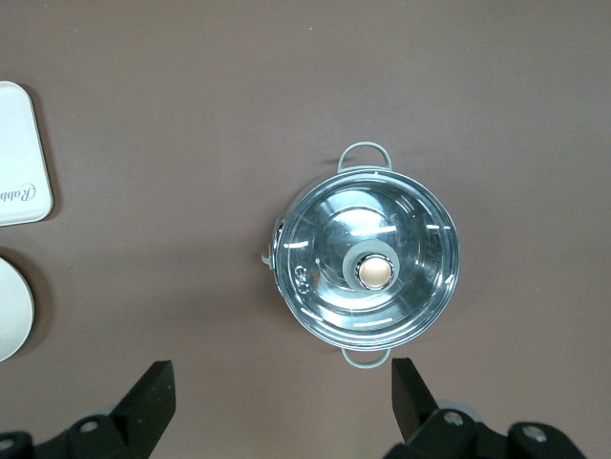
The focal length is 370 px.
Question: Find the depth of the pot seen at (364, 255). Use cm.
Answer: 42.8

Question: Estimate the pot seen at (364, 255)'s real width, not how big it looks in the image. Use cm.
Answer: 24.0

